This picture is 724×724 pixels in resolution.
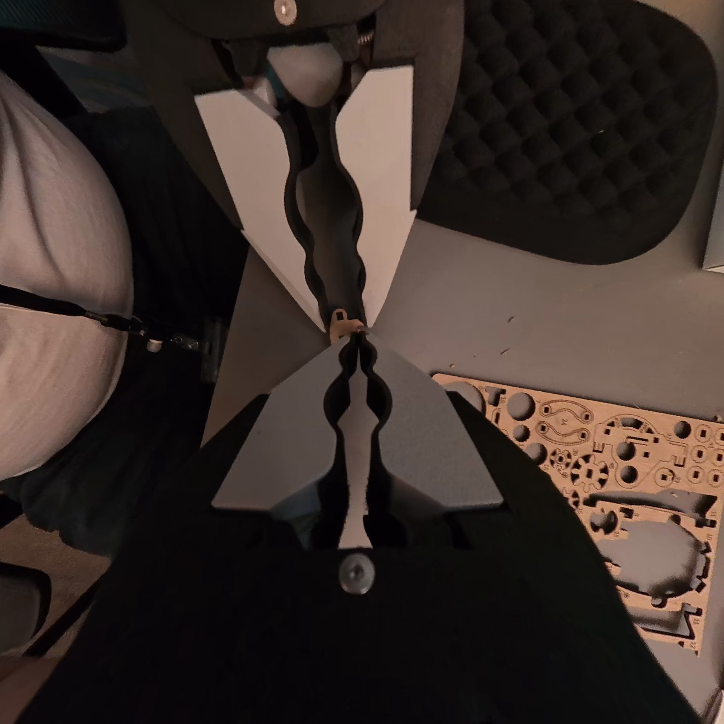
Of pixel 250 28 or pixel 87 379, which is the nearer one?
pixel 250 28

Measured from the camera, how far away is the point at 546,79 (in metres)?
0.148

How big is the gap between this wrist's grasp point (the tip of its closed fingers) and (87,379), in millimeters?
233

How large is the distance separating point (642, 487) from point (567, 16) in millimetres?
248

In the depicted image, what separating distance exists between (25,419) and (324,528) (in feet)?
0.745

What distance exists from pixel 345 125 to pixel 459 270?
0.097m

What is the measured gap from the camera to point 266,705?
0.038 m

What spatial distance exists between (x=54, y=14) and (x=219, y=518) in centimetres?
43.3

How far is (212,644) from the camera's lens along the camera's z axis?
0.140ft

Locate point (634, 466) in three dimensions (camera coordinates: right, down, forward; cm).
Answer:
(15.5, 5.9, 17.3)

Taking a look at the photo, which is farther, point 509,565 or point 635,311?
point 635,311

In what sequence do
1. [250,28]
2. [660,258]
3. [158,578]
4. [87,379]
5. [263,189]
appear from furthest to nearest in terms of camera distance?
[87,379], [660,258], [263,189], [250,28], [158,578]

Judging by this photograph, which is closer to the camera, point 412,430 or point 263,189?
point 412,430

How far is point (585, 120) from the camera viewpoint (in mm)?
151

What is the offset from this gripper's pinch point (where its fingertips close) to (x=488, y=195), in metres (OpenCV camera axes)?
(0.064, -0.068, -0.004)

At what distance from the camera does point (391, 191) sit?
10.9 centimetres

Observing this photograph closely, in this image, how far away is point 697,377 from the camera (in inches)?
6.91

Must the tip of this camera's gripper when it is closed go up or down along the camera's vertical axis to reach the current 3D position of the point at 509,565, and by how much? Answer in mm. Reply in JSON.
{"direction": "down", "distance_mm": 50}

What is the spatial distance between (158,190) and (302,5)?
27.4 cm

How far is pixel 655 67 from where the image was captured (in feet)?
0.491

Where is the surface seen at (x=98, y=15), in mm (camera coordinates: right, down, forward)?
(-221, -291, 255)

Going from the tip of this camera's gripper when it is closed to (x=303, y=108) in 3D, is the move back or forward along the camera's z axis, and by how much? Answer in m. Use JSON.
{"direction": "back", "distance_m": 0.031}

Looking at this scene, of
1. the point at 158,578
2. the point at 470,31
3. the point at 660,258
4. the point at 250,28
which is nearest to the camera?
the point at 158,578

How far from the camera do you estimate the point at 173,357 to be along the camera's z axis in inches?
11.96

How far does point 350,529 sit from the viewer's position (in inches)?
6.79

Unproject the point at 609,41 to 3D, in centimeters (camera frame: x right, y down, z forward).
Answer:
(12.1, -15.6, 14.8)

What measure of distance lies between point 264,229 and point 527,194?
0.420 ft
